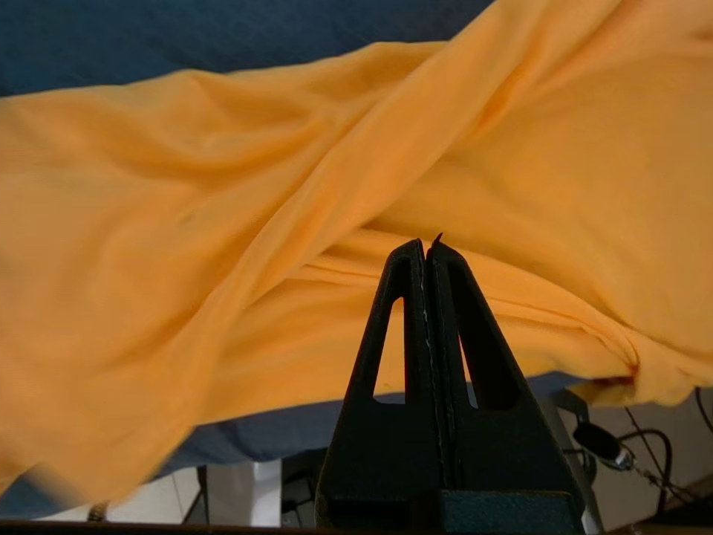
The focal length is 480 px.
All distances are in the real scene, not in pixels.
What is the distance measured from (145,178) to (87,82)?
4.5 centimetres

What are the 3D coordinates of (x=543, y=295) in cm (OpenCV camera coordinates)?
(9.5, 1.4, 24.0)

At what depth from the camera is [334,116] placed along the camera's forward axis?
0.643 feet

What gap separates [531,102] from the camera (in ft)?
0.749

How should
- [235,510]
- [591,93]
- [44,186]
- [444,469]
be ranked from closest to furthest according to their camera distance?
[444,469], [44,186], [591,93], [235,510]

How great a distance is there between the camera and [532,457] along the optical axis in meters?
0.074

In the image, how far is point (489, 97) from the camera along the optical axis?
211 mm

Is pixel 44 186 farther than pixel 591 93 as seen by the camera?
No

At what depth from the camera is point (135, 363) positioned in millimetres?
189

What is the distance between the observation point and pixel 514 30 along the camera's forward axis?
0.671 ft

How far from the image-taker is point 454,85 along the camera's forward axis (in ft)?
0.660

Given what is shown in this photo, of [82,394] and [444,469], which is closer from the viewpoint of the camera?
[444,469]

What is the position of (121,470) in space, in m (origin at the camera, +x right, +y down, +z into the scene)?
(-0.092, 0.079, 0.192)

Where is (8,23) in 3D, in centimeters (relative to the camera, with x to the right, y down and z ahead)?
(-12.5, -8.8, 18.1)

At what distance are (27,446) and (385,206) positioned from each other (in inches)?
6.39

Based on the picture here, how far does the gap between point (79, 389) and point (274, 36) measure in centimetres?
16.0

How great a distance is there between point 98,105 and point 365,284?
0.400ft

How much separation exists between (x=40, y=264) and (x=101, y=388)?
0.164 feet

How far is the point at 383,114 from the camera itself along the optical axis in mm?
192

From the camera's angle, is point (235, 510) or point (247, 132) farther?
point (235, 510)

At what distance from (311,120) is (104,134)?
2.93 inches

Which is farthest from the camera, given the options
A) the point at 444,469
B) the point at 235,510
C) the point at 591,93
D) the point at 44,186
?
the point at 235,510

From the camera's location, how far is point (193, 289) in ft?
0.631
